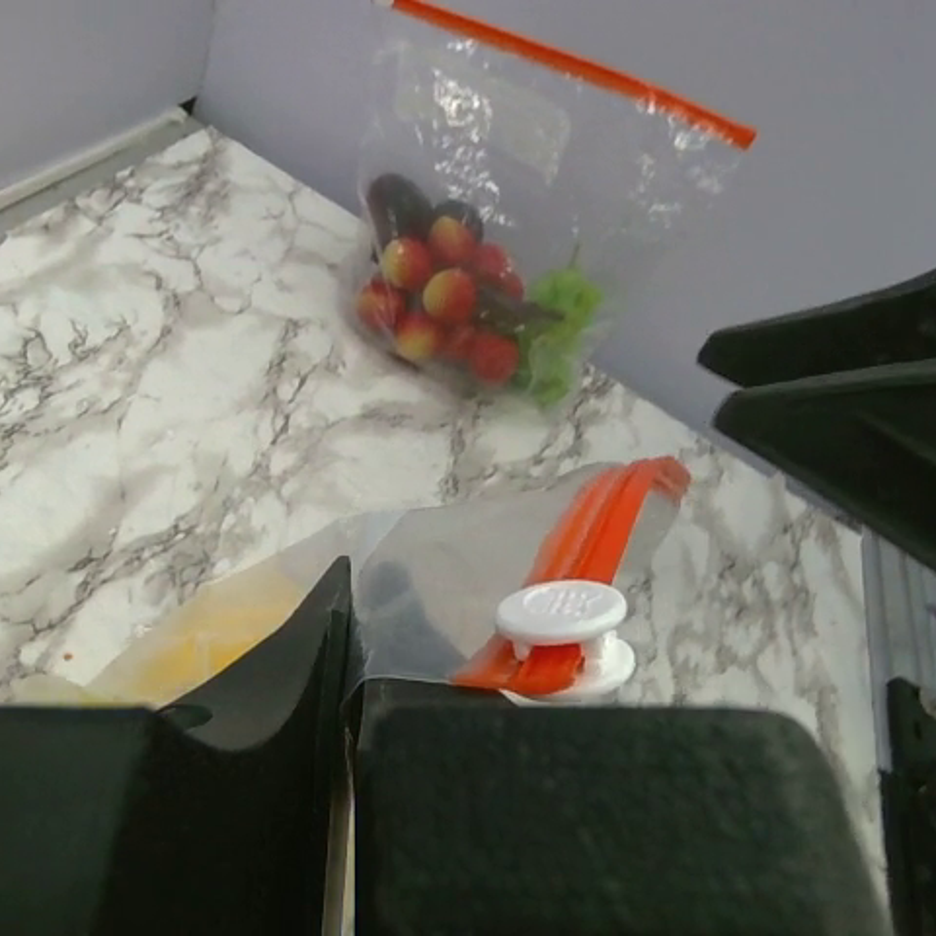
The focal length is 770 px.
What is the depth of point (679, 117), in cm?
48.2
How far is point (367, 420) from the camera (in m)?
0.538
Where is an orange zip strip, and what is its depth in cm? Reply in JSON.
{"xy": [738, 135], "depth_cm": 48.4}
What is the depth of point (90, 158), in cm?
59.7
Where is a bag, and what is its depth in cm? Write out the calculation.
Position in the image: (531, 176)
Endpoints: (453, 382), (573, 57)
Size in pixels = sqrt((573 - 453)**2 + (382 - 57)**2) = 346 px
True size ~ 23.1 cm
Distance from the camera = focal length * true size / size in pixels = 770 * 23.1 / 346 = 51.4 cm
